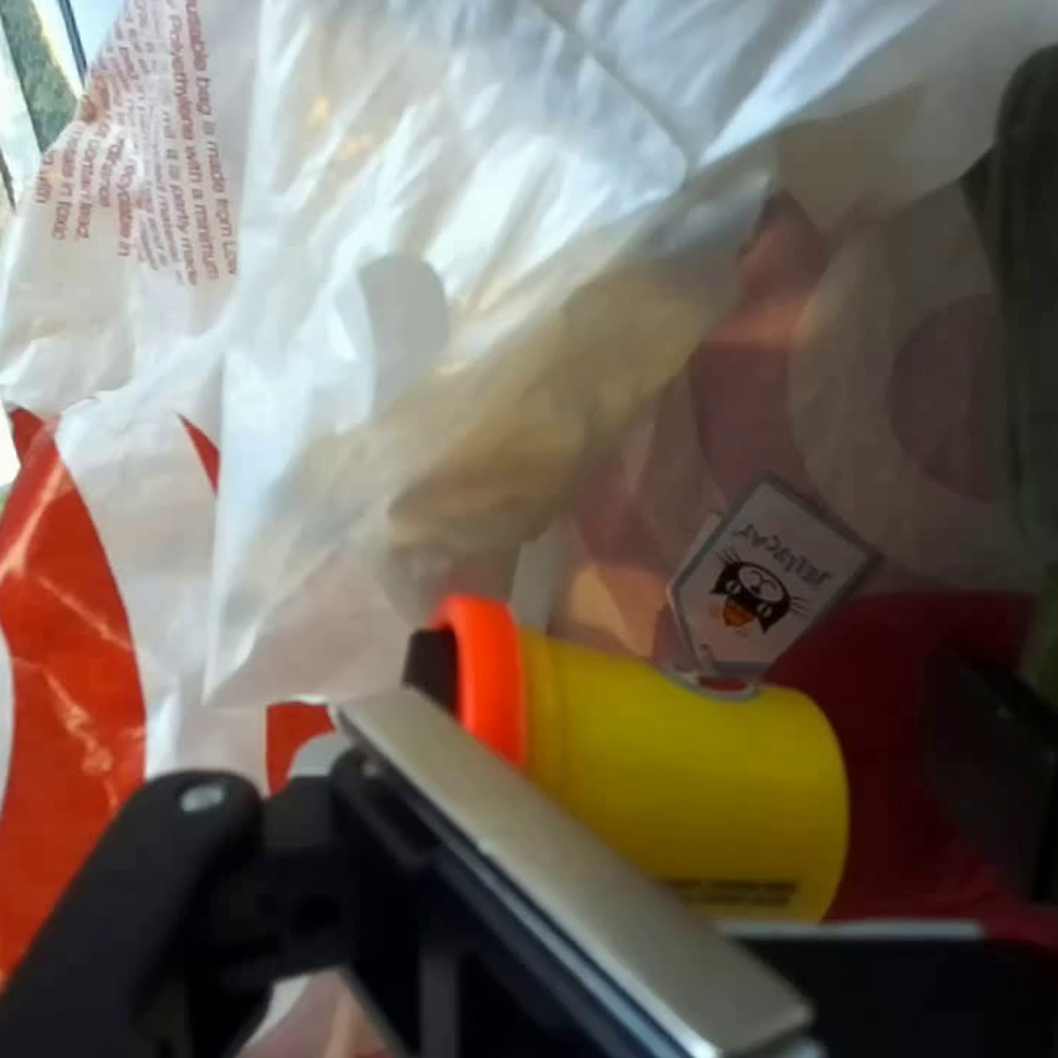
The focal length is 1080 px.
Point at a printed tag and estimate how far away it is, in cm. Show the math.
Position in the image: (773, 567)
Edge pixels: (707, 529), (806, 629)
Span in the image = √((806 − 707)² + (629 − 529)²) = 141 px
Real span ≈ 3.3 cm
Depth = focal length × real span ÷ span in the image = 1080 × 3.3 ÷ 141 = 25.3 cm
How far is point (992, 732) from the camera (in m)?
0.141
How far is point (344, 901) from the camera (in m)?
0.113
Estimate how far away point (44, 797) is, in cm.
17.8
